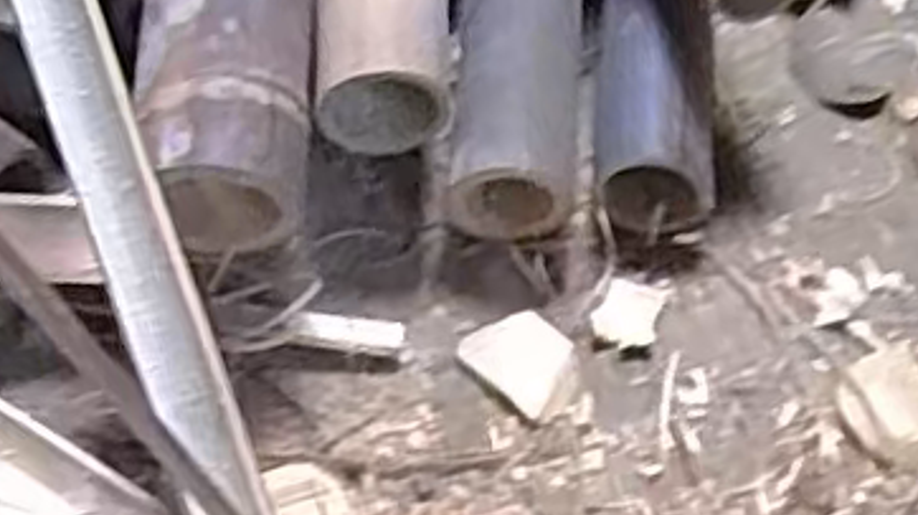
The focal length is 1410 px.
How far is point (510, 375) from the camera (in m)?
0.713
